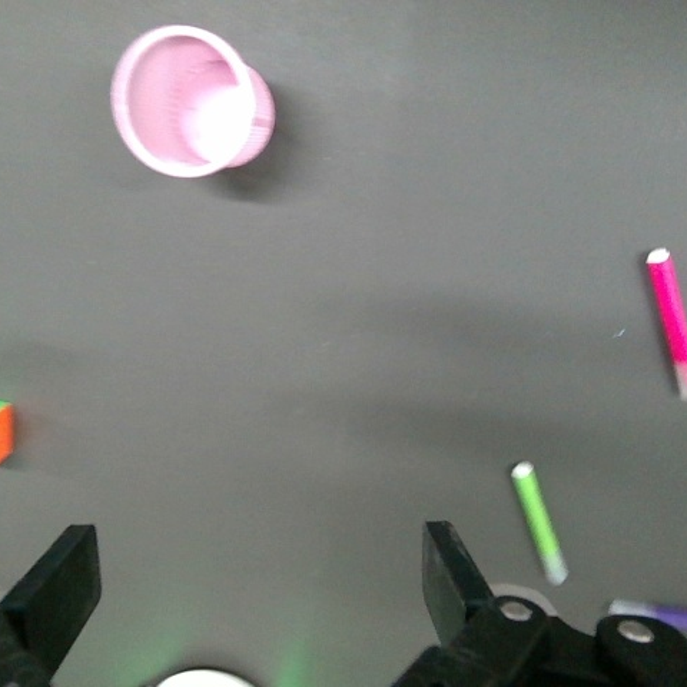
Question: Which of the image's two halves, right or left, should you print if you want the pink ribbed cup in the print?
Answer: Left

Question: Reading the photo left to right like a line of English text, do you come to the pink ribbed cup before or after the photo's centre?
Answer: Before

